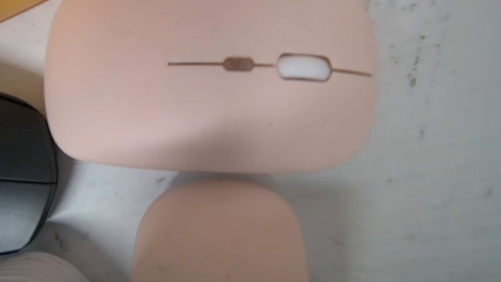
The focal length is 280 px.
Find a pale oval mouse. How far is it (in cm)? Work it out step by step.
Position in the image: (209, 68)
Endpoints: (46, 63), (376, 74)
Size in the image = √((376 − 46)² + (74 − 63)²) = 330 px
Actual size ≈ 10.3 cm
Depth = focal length × actual size / size in the image = 280 × 10.3 / 330 = 8.7 cm
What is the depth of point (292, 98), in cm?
7.9
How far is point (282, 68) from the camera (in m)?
0.08
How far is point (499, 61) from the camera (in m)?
0.09
